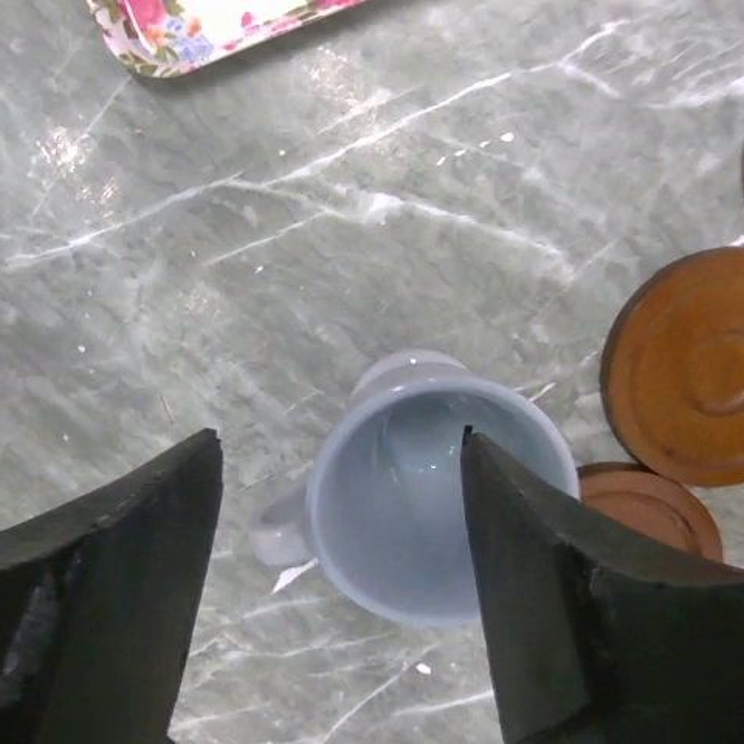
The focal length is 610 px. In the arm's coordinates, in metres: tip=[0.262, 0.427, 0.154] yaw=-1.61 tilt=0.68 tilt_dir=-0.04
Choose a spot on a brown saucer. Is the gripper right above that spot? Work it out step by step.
Brown saucer: at (724, 363)
Spot straight below the gripper: (346, 406)
Error right in the image ≈ 0.167 m
Error up in the image ≈ -0.004 m
Image right, in the arm's axes = (cos(yaw), sin(yaw)) = (cos(-1.61), sin(-1.61)) = (-0.039, -0.999)
Image up, in the arm's axes = (-sin(yaw), cos(yaw)) = (0.999, -0.039)
Move = error right × image right + error up × image up = 0.167 × (-0.039, -0.999) + (-0.004) × (0.999, -0.039) = (-0.011, -0.167) m
Goal = tip + move = (0.262, 0.427) + (-0.011, -0.167) = (0.251, 0.260) m
Distance to move = √((-0.011)² + (-0.167)²) = 0.167 m
Lined up (within 0.02 m)? 0.167 ≥ 0.02, so no
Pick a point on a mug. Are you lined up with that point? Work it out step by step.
Mug: at (375, 512)
Spot straight below the gripper: (346, 406)
Error right in the image ≈ 0.009 m
Error up in the image ≈ -0.053 m
Image right, in the arm's axes = (cos(yaw), sin(yaw)) = (cos(-1.61), sin(-1.61)) = (-0.039, -0.999)
Image up, in the arm's axes = (-sin(yaw), cos(yaw)) = (0.999, -0.039)
Move = error right × image right + error up × image up = 0.009 × (-0.039, -0.999) + (-0.053) × (0.999, -0.039) = (-0.053, -0.007) m
Goal = tip + move = (0.262, 0.427) + (-0.053, -0.007) = (0.209, 0.420) m
Distance to move = √((-0.053)² + (-0.007)²) = 0.053 m
Lined up (within 0.02 m)? 0.053 ≥ 0.02, so no
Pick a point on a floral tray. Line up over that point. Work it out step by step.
Floral tray: at (158, 37)
Spot straight below the gripper: (346, 406)
Error right in the image ≈ -0.078 m
Error up in the image ≈ 0.130 m
Image right, in the arm's axes = (cos(yaw), sin(yaw)) = (cos(-1.61), sin(-1.61)) = (-0.039, -0.999)
Image up, in the arm's axes = (-sin(yaw), cos(yaw)) = (0.999, -0.039)
Move = error right × image right + error up × image up = -0.078 × (-0.039, -0.999) + 0.130 × (0.999, -0.039) = (0.133, 0.073) m
Goal = tip + move = (0.262, 0.427) + (0.133, 0.073) = (0.395, 0.500) m
Distance to move = √(0.133² + 0.073²) = 0.152 m
Lined up to begin with (within 0.02 m)? 0.152 ≥ 0.02, so no
